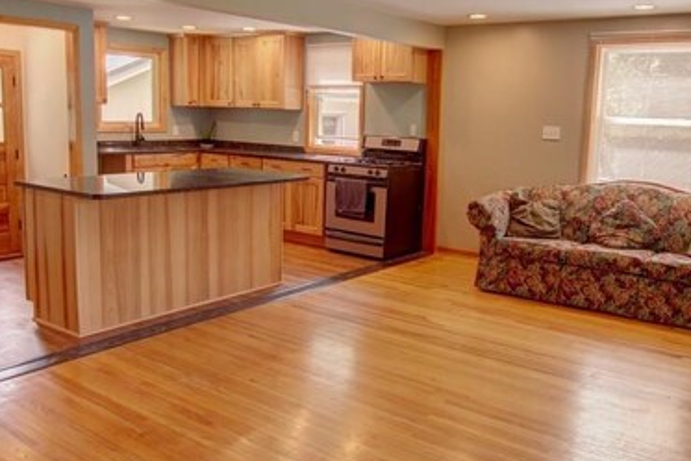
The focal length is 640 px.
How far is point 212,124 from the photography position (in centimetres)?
824

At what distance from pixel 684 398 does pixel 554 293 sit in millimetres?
1608

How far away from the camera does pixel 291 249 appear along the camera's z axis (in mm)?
6669

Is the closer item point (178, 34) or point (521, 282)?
point (521, 282)

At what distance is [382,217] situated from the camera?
603 centimetres

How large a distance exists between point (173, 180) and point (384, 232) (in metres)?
2.23

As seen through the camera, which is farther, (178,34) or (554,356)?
(178,34)

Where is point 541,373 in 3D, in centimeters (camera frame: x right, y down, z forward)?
(108, 78, 348)

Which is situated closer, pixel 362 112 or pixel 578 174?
pixel 578 174

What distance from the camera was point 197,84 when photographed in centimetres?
772

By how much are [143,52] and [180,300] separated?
407 centimetres

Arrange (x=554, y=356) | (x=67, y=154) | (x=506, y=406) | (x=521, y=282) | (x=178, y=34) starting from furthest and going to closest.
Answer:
(x=178, y=34) → (x=67, y=154) → (x=521, y=282) → (x=554, y=356) → (x=506, y=406)

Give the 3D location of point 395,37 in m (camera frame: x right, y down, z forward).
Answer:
(0.45, -1.69, 5.54)

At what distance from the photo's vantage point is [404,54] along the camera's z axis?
20.3ft

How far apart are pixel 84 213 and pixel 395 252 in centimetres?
311

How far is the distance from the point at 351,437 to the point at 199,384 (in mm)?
931

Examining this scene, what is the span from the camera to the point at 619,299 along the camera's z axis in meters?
4.44

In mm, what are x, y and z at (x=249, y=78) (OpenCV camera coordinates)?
(-1080, -1738, 7387)

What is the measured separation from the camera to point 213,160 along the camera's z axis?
7.62 m

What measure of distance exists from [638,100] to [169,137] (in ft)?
17.4

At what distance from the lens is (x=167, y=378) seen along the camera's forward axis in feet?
11.2

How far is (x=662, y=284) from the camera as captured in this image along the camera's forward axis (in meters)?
4.25

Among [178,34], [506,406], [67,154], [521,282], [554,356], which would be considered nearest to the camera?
[506,406]
